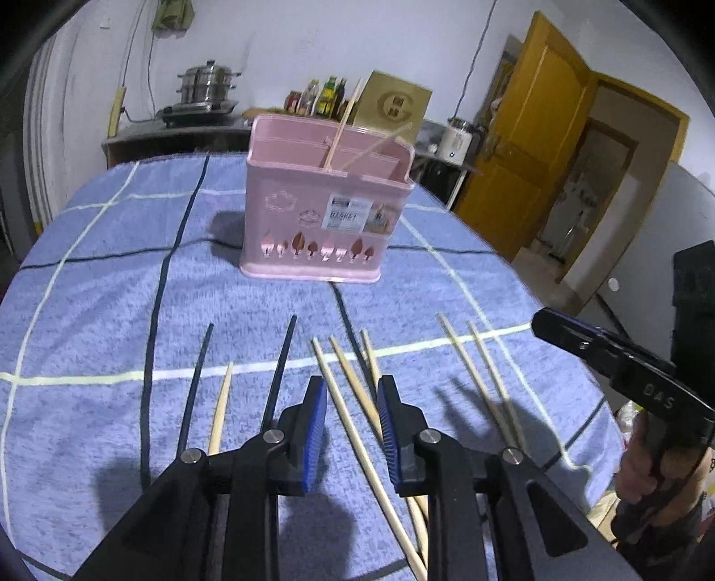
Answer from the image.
At what distance from the camera does the surface at column 423, row 176 appear?
A: 328.8 cm
B: 157.2 cm
C: 75.2 cm
Answer:
B
The surface at column 423, row 176 and the surface at column 349, row 319: distance?
A: 165.6 cm
B: 351.6 cm
Answer:
A
Depth of the surface at column 534, row 291 from the viewer?
A: 418.9 cm
B: 106.2 cm
C: 211.0 cm
D: 53.5 cm
Answer:
C
